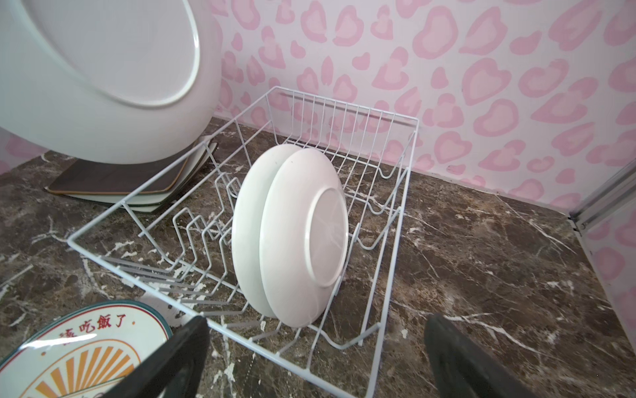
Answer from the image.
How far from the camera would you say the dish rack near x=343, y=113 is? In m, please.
That's 0.543 metres.
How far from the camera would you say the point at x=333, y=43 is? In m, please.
That's 0.463 metres.
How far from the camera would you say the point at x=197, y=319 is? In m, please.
That's 0.090 metres.
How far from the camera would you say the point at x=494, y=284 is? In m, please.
That's 0.353 metres.
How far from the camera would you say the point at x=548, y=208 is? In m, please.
That's 0.491 metres.
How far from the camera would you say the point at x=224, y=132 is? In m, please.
That's 0.595 metres.
